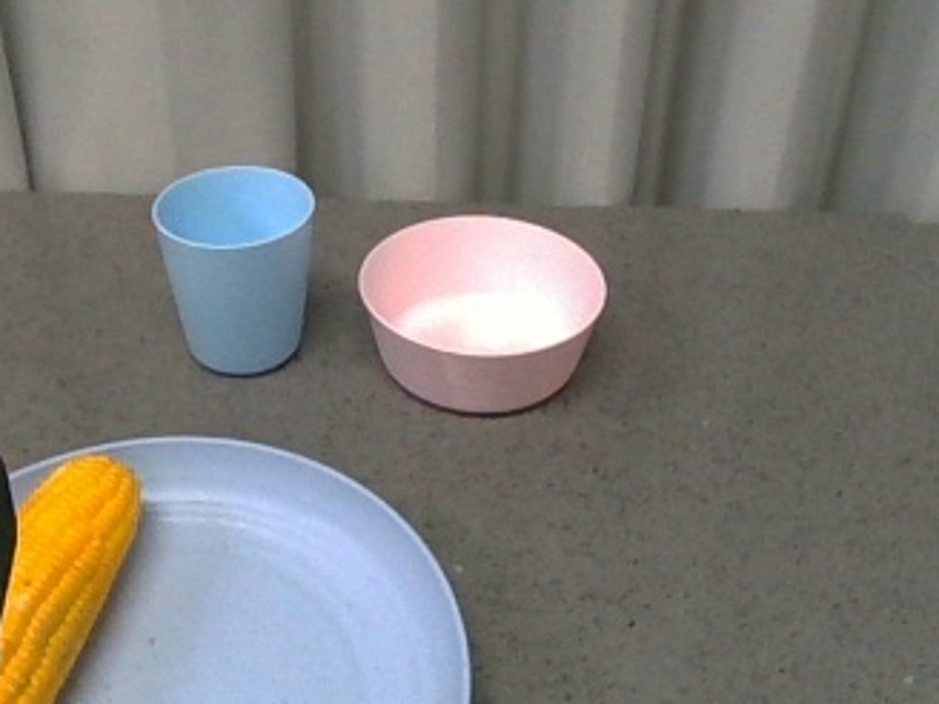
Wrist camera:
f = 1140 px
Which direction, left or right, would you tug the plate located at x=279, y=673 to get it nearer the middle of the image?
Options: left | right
right
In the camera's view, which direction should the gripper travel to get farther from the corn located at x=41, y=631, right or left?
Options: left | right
right
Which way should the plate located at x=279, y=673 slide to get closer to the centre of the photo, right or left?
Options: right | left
right
